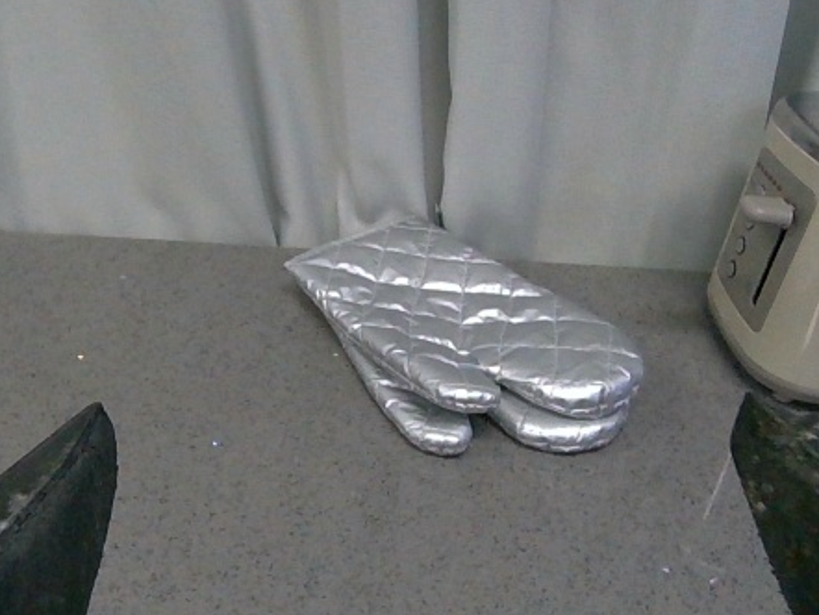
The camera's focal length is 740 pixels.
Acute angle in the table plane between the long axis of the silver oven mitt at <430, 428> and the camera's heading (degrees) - 48°
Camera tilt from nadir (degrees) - 56°
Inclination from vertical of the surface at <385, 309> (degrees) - 84°
